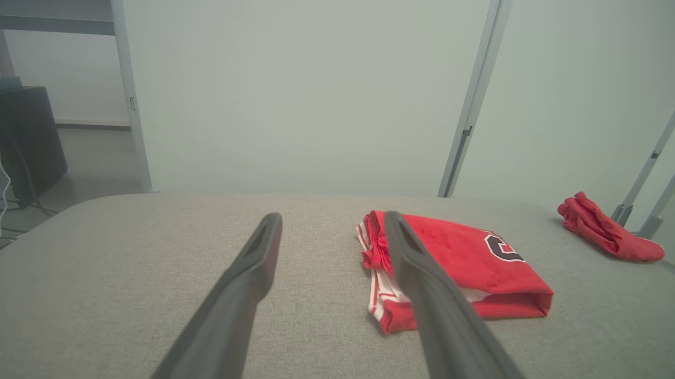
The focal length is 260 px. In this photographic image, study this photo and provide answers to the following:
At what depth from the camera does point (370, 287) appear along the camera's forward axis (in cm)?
30.0

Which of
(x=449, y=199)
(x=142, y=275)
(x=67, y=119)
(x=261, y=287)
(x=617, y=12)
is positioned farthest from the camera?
(x=67, y=119)

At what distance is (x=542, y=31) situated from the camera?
0.77m

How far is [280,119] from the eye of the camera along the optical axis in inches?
29.01

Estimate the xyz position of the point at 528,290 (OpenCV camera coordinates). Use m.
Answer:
(0.208, 0.097, 0.277)

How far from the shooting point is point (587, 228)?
0.47 m

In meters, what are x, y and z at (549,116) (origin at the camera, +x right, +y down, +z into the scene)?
(0.755, -0.309, 0.897)

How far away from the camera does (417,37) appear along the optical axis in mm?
714

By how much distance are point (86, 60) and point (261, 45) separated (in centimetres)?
252.1

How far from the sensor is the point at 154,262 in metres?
0.30

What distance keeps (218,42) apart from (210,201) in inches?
17.32

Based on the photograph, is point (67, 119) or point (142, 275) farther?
point (67, 119)

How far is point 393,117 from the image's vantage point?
79.7 cm

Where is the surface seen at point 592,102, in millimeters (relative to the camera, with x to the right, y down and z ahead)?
(930, -365, 900)

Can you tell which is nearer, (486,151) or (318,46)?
(318,46)

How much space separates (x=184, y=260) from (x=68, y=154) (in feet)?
7.51

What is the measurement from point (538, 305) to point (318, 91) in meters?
0.68

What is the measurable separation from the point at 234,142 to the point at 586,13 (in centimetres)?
116.4

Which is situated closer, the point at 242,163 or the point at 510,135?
the point at 242,163

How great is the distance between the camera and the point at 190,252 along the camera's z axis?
1.051ft

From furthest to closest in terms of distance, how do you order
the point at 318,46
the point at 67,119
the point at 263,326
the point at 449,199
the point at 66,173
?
the point at 67,119
the point at 66,173
the point at 318,46
the point at 449,199
the point at 263,326

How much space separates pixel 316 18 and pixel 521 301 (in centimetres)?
73.6

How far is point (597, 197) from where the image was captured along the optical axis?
1.12m
